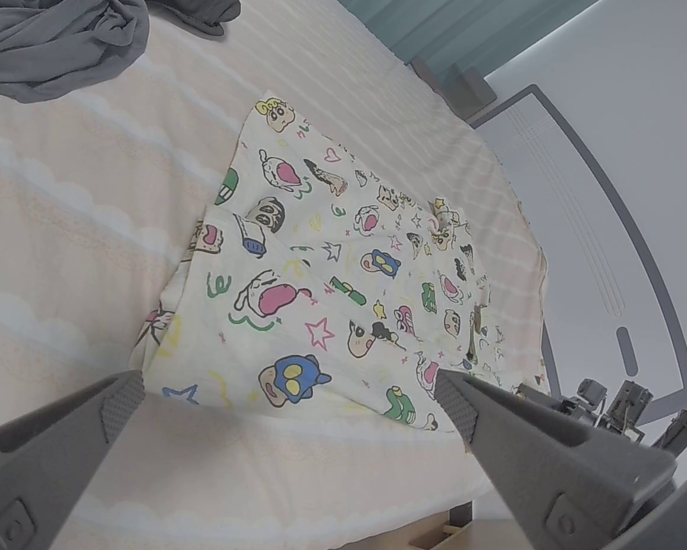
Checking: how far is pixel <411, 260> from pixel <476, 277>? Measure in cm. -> 25.7 cm
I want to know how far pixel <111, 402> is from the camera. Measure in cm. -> Roughly 7.0 cm.
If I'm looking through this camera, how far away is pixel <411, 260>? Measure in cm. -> Depth: 42.0 cm.
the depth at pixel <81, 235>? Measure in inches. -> 5.3 in, roughly.
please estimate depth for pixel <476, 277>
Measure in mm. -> Maybe 608 mm.
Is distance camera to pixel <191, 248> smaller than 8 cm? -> no
